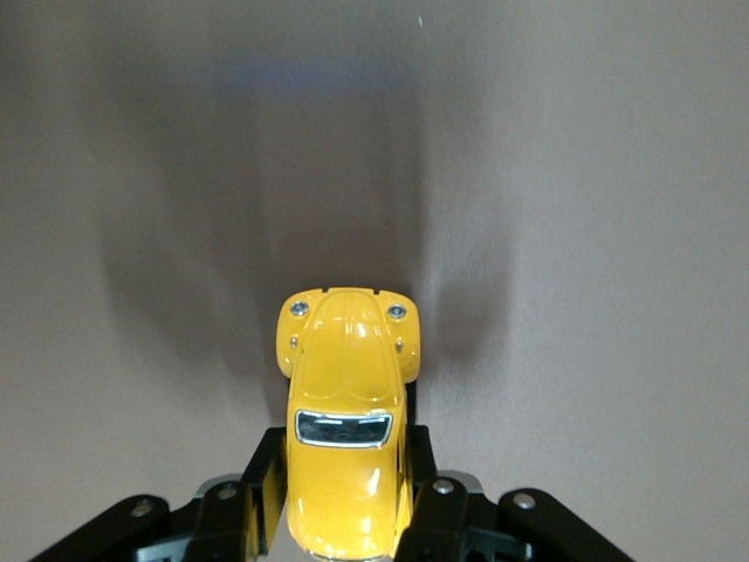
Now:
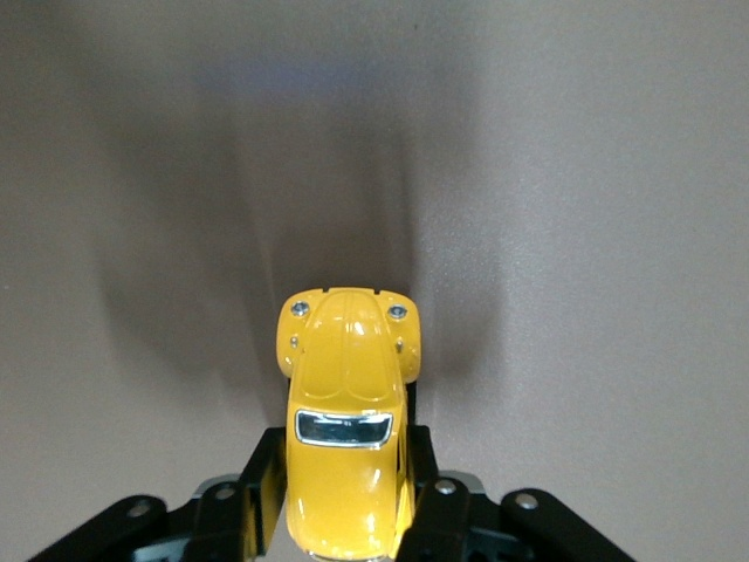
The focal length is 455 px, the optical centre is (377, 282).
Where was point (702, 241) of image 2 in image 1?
out of view
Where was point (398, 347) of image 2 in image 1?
moved
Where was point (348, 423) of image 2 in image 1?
moved
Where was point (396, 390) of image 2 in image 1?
moved
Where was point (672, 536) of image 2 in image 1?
out of view
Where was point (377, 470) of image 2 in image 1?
moved
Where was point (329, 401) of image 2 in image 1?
moved
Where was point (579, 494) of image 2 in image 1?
out of view
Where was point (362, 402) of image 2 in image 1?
moved
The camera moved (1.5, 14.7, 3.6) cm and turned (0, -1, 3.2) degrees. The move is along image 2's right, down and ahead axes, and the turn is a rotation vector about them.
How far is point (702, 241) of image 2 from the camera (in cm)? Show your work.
Same point in image 1: out of view, so can't triangulate
Depth by eye ≈ 14.5 cm
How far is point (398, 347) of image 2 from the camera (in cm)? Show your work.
Same point in image 1: it moved, so can't triangulate
Depth by eye ≈ 14.0 cm
